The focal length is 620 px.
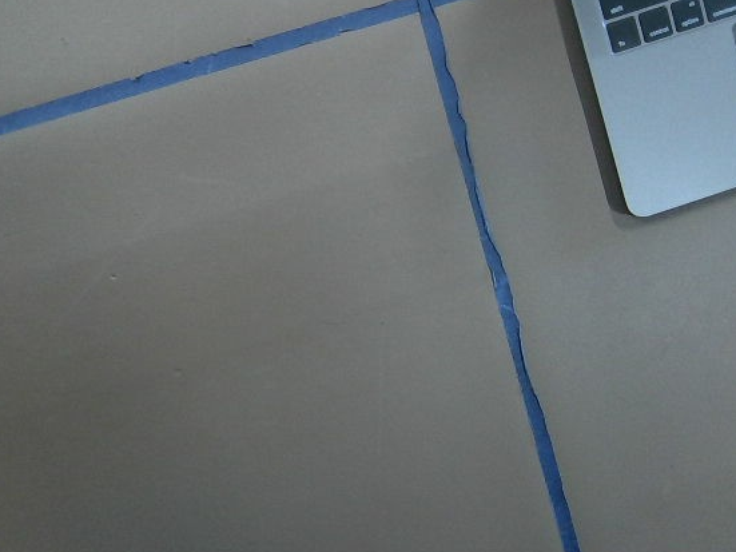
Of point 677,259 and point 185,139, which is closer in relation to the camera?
point 185,139

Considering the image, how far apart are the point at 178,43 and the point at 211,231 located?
0.343 ft

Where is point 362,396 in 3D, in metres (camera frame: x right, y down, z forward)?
(-0.003, 0.071, 0.367)

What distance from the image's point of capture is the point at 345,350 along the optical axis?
0.36m

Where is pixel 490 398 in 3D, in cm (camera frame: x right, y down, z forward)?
(7.3, 7.4, 37.3)

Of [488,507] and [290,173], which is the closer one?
[290,173]

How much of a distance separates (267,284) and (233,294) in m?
0.02

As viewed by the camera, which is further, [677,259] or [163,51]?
[677,259]

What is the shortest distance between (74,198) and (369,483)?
23.7 cm

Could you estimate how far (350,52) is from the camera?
0.35m

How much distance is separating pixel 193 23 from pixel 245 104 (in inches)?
2.03

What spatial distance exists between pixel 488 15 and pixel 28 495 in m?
0.38

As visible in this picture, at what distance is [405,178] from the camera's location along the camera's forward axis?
1.175 ft

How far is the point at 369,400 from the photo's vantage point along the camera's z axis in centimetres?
36.7

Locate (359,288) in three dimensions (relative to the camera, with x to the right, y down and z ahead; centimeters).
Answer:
(-0.5, 0.7, 36.1)

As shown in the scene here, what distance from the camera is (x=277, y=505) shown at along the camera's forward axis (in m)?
0.37

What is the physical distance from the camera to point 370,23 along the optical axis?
13.77 inches

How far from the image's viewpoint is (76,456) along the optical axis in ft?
1.16

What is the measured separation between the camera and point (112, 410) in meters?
0.35

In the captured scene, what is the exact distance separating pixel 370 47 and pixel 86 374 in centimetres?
24.7

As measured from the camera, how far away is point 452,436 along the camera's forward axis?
37.3 cm
